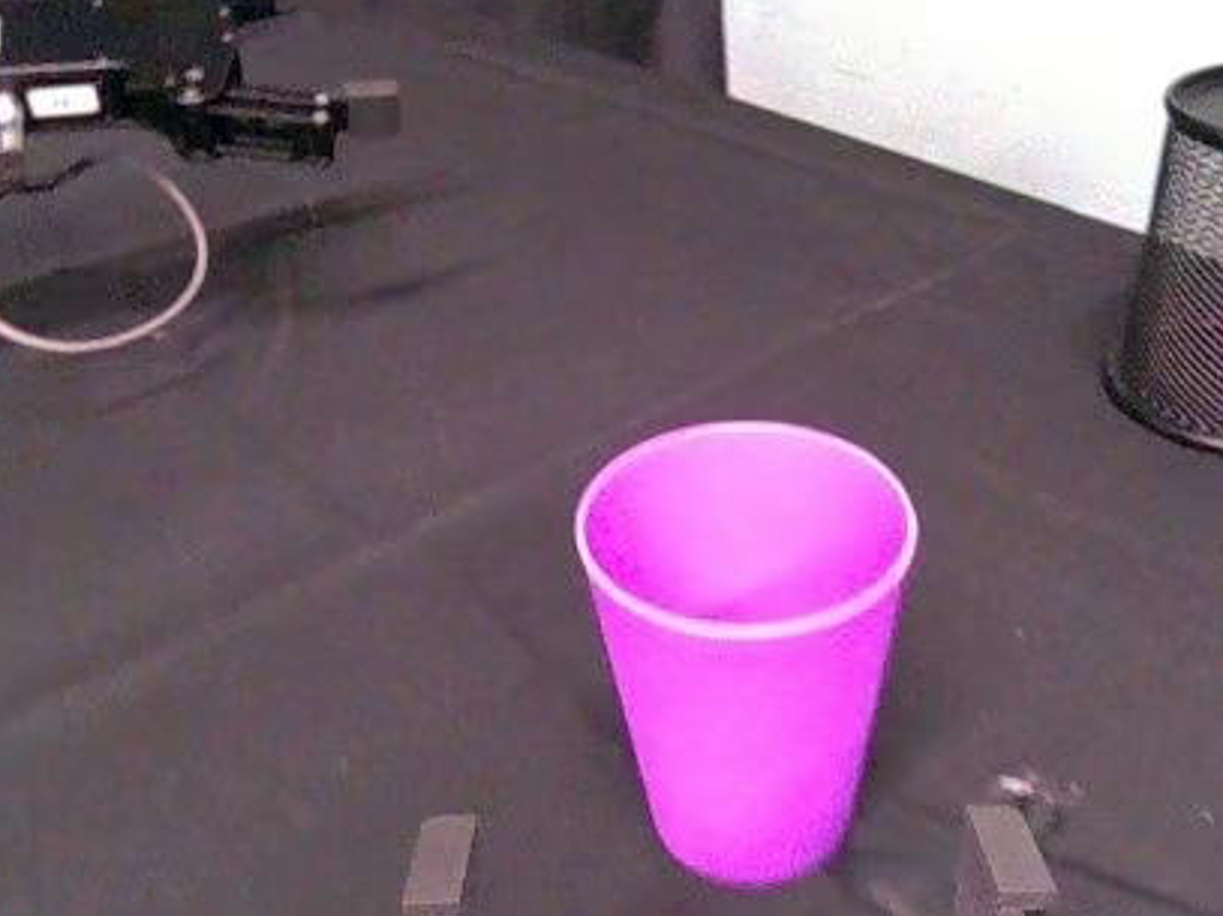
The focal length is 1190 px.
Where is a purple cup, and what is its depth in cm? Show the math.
Location: (746, 551)
Endpoints: (717, 425), (834, 848)
Span in the image = √((834 − 717)² + (848 − 425)²) = 439 px
Physical span ≈ 9.2 cm
Distance = focal length × physical span / span in the image = 1190 × 9.2 / 439 = 24.9 cm
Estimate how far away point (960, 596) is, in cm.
32.0
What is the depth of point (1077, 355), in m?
0.421
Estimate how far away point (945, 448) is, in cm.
37.9
